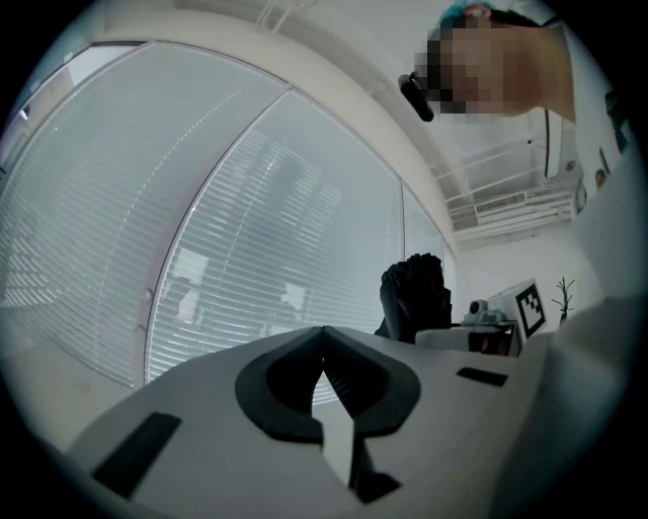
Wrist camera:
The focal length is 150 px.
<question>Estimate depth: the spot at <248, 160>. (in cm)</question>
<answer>Approximately 48.3cm.</answer>
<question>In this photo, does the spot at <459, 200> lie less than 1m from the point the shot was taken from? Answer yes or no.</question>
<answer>No.</answer>
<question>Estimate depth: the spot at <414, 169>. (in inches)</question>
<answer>Approximately 62.3in.</answer>
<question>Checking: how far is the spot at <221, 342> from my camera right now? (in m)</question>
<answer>Approximately 0.362m.</answer>
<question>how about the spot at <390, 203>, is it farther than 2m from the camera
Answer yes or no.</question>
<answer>No.</answer>
